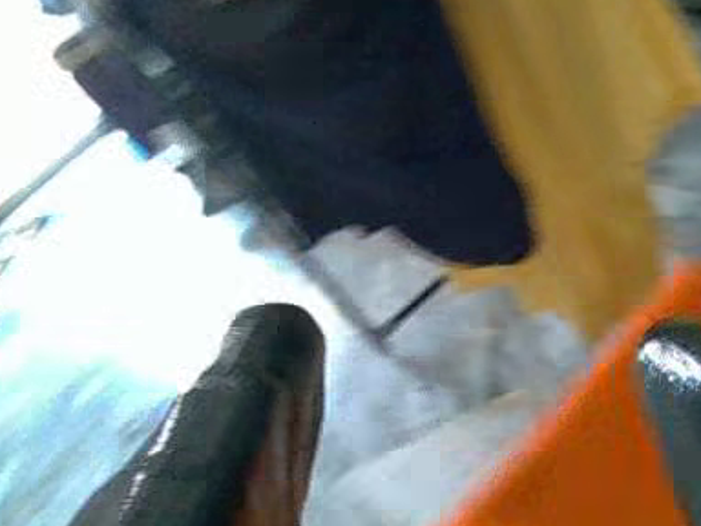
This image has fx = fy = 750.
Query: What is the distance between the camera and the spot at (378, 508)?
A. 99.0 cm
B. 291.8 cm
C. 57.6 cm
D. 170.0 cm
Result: A
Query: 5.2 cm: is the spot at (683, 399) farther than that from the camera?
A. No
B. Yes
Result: B
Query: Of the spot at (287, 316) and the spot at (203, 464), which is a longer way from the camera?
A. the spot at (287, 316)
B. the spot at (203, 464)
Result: A
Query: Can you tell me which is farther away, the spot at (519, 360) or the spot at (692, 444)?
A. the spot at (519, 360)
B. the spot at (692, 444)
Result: A
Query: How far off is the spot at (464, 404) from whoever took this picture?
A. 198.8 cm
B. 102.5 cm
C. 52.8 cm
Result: B
